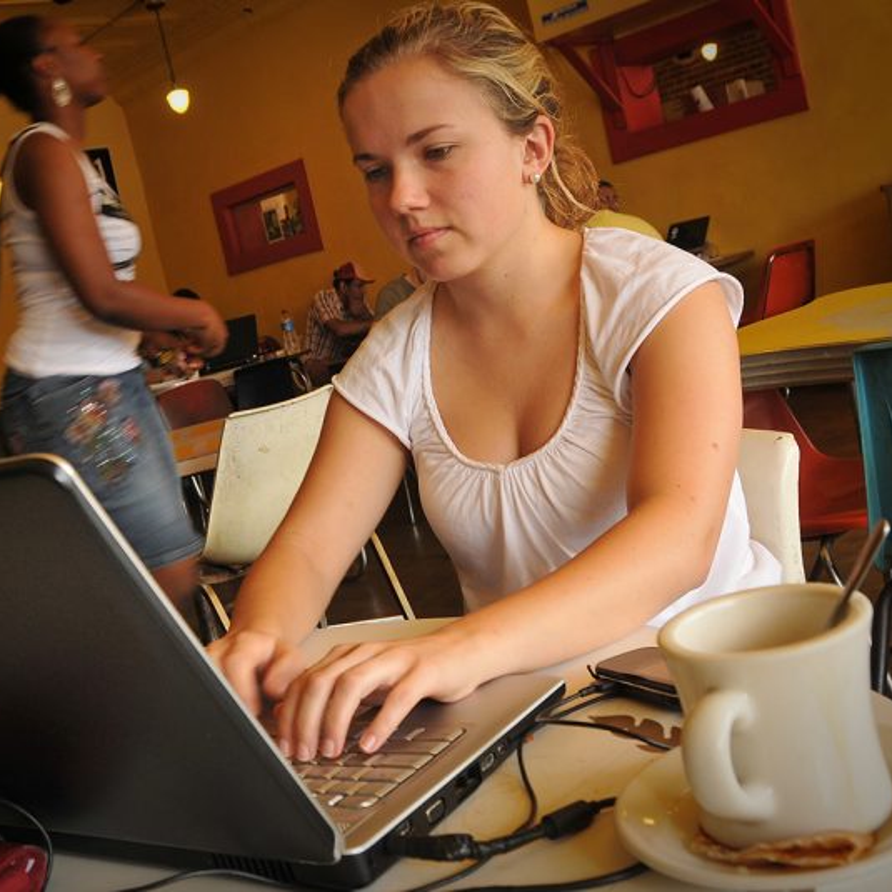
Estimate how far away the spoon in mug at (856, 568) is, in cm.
57.7
